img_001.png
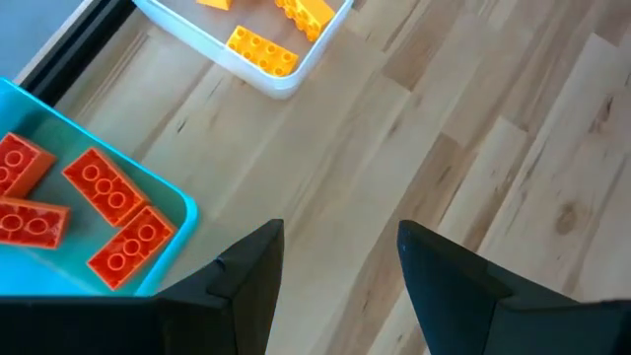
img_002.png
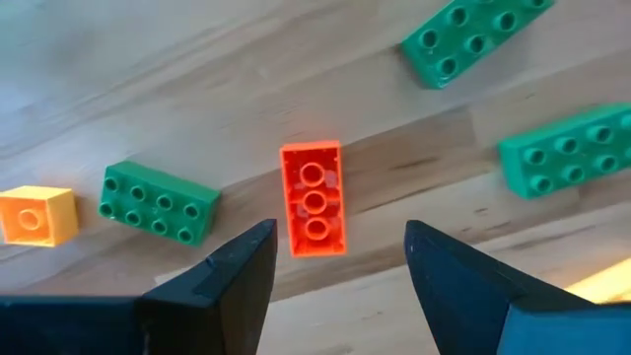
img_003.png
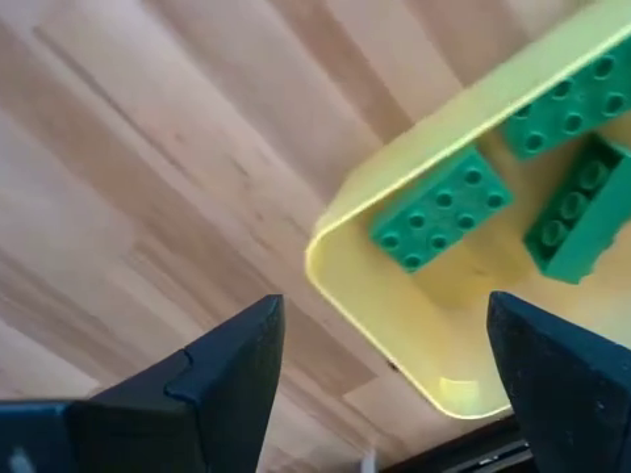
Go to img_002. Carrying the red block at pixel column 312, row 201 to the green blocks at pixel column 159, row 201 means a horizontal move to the left in the frame.
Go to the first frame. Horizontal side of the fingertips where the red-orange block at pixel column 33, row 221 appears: left
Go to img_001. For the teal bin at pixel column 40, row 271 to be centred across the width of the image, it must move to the right.
